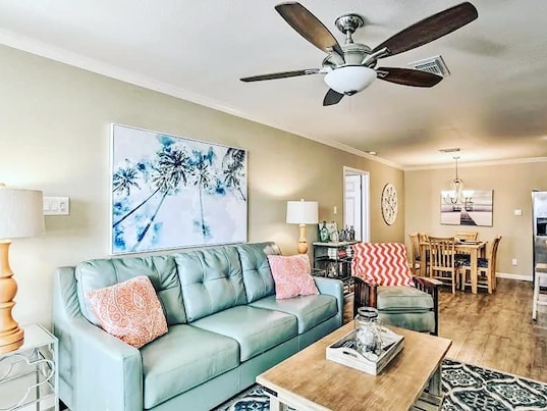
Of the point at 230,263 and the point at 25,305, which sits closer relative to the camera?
the point at 25,305

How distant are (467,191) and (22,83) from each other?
7116mm

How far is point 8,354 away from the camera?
1.86 metres

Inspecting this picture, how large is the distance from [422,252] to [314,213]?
8.76 ft

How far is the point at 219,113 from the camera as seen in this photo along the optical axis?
138 inches

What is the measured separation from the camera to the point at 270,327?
2.48 metres

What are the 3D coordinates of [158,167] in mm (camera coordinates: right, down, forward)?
(-983, -324, 2944)

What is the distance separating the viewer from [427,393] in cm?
209

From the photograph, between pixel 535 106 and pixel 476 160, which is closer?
pixel 535 106

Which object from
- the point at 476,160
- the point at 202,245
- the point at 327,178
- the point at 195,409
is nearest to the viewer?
the point at 195,409

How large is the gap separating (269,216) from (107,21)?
8.39ft

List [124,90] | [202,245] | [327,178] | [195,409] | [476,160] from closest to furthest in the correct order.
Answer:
[195,409]
[124,90]
[202,245]
[327,178]
[476,160]

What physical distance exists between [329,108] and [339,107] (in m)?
0.11

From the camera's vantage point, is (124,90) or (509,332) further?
(509,332)

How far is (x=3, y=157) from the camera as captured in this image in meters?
2.21

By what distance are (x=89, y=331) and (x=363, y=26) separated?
2.38 meters

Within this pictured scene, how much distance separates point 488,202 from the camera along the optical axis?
6634 millimetres

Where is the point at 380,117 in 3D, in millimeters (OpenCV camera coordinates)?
(1232, -1008, 3815)

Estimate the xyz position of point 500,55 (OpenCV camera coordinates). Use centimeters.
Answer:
(159, -105, 228)

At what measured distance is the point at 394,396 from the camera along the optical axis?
155 cm

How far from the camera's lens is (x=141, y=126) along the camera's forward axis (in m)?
2.87

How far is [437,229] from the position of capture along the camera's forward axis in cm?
727

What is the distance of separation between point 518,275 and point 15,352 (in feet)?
24.8
